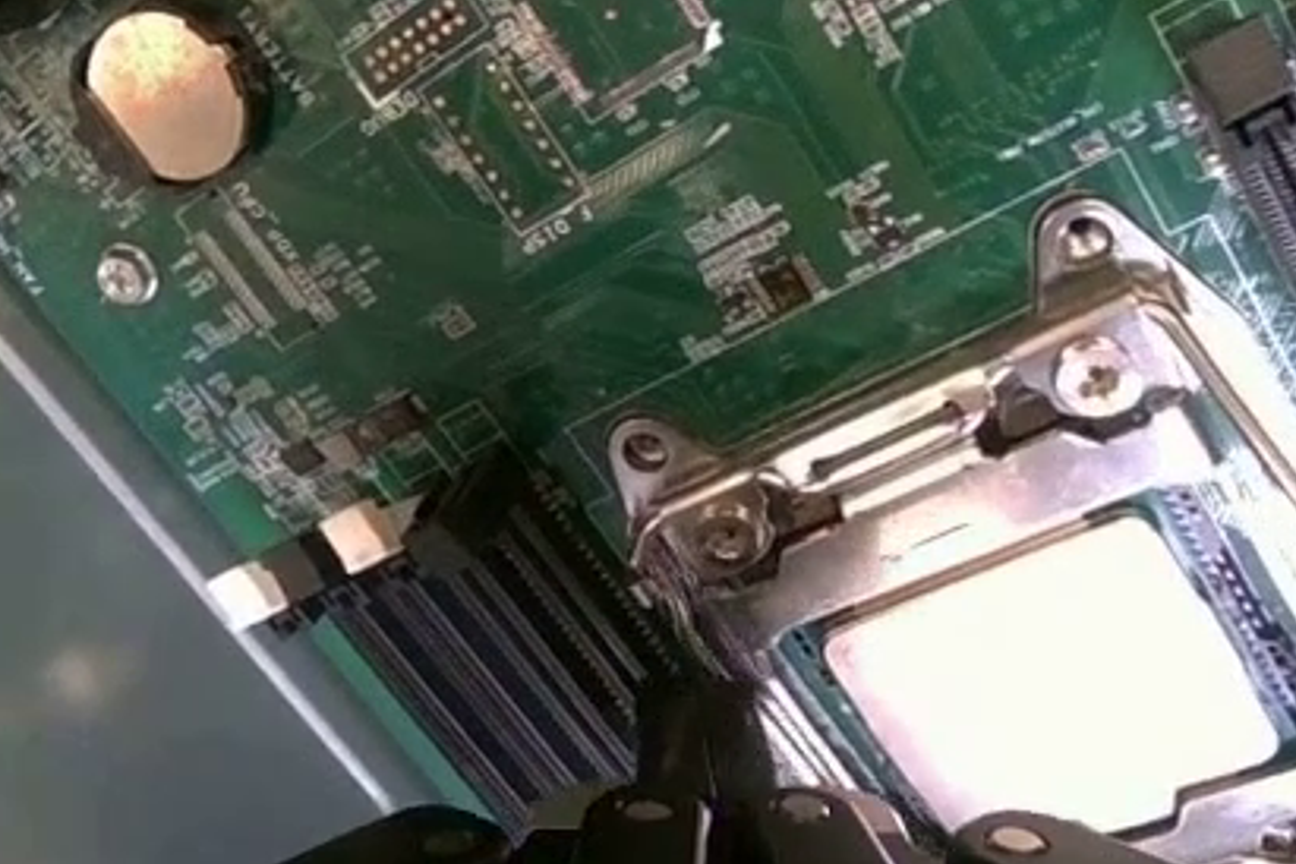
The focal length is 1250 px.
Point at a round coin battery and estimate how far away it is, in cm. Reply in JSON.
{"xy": [171, 96], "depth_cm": 14.3}
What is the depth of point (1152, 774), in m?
0.15
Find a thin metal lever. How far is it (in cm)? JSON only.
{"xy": [701, 625], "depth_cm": 15.9}
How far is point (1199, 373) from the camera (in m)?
0.13
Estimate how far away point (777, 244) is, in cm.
14.0
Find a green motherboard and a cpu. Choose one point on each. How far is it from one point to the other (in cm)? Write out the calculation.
Green motherboard: at (540, 42), depth ≈ 13.6 cm
Cpu: at (1048, 673), depth ≈ 14.6 cm
Difference in the image plane ≈ 9.3 cm
Depth difference = 14.6 − 13.6 = 1.0 cm
Total distance = √(difference in the image plane² + depth difference²) = √(9.3² + 1.0²) = 9.4 cm
